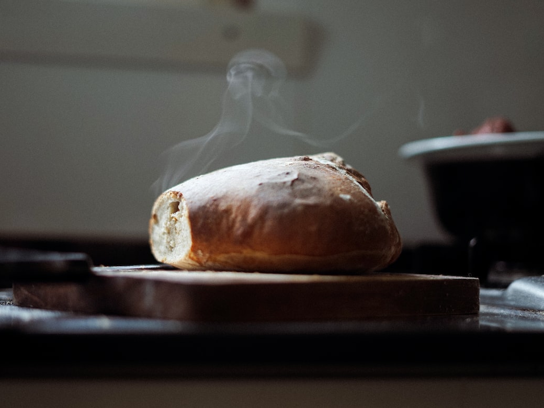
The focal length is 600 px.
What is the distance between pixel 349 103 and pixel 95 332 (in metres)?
1.33

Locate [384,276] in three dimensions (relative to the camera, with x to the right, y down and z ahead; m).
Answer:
(0.12, 0.08, 0.64)

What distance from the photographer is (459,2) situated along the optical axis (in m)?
1.67

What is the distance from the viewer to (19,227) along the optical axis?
1509 mm

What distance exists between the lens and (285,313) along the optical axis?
0.53 meters

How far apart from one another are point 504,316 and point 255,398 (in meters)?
0.31

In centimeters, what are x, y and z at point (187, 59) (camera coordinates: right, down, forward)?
(-22, -38, 156)

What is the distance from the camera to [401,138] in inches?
64.8

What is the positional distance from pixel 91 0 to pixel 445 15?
95 cm

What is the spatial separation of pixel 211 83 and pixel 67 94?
376 mm

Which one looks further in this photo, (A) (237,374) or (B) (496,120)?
(B) (496,120)

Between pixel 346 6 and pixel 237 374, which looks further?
pixel 346 6

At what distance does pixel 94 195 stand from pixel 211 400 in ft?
3.96

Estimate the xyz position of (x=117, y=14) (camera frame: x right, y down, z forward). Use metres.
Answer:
(-0.39, -0.48, 1.51)

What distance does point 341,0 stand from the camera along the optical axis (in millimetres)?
1630

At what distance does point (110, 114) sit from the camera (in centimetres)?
157

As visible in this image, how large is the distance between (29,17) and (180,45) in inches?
14.9

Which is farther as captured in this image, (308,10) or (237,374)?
(308,10)

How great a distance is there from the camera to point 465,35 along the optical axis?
168 centimetres

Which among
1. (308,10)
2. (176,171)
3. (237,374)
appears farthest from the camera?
(308,10)

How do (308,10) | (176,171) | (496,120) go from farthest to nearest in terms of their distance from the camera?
(308,10) → (176,171) → (496,120)

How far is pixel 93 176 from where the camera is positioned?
1.55 metres

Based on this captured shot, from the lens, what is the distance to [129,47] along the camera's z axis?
1.54 m
